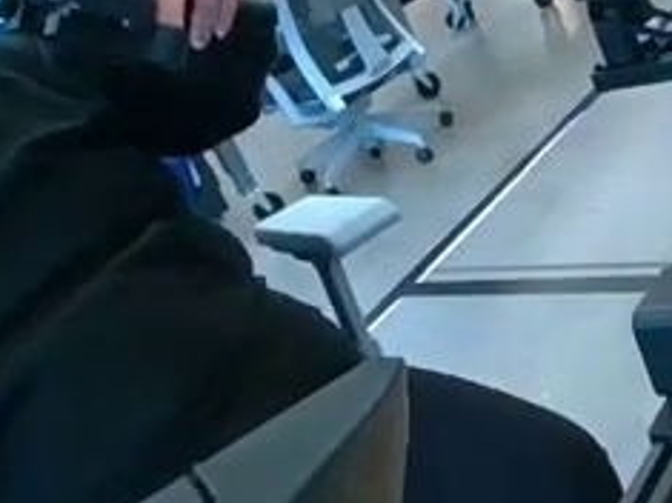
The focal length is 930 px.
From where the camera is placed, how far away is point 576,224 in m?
2.586

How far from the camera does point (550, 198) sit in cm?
284.2

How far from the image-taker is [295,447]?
83mm

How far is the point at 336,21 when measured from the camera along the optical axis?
12.153 feet

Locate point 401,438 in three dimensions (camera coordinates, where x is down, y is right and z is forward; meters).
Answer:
(0.021, 0.008, 0.106)

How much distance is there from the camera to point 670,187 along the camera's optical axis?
2519 millimetres

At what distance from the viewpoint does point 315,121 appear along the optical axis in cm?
391.7

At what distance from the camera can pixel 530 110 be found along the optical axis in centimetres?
372.5

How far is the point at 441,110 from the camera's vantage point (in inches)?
165.71

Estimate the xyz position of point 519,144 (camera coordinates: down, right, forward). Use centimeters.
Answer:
(-40.0, 68.3, 340.2)

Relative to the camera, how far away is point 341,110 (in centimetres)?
374.7

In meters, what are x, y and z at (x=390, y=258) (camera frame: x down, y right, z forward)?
(0.022, 0.183, 2.986)
